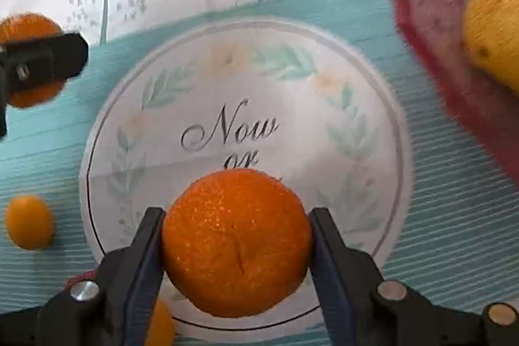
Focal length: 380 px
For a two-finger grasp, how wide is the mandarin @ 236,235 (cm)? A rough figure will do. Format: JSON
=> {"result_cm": 4}
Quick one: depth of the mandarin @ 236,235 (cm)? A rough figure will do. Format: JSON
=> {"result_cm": 10}
